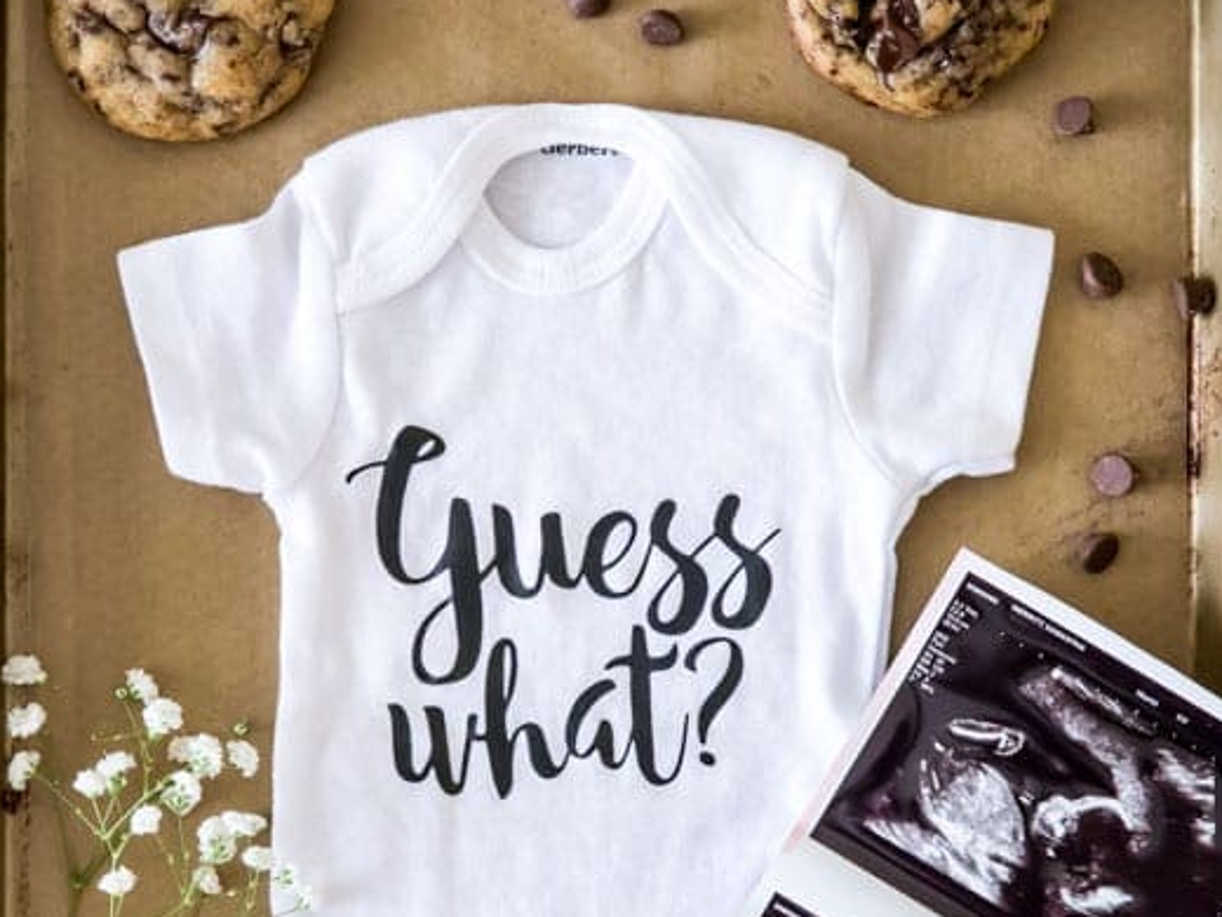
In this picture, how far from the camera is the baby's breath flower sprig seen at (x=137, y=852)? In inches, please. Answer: 30.7
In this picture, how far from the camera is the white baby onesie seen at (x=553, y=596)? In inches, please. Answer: 30.6
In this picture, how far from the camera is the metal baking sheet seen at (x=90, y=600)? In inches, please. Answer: 30.7
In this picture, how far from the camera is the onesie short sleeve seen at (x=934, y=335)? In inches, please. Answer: 30.6
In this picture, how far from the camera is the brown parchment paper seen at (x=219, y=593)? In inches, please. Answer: 30.8
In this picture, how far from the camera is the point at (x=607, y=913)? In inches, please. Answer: 30.5
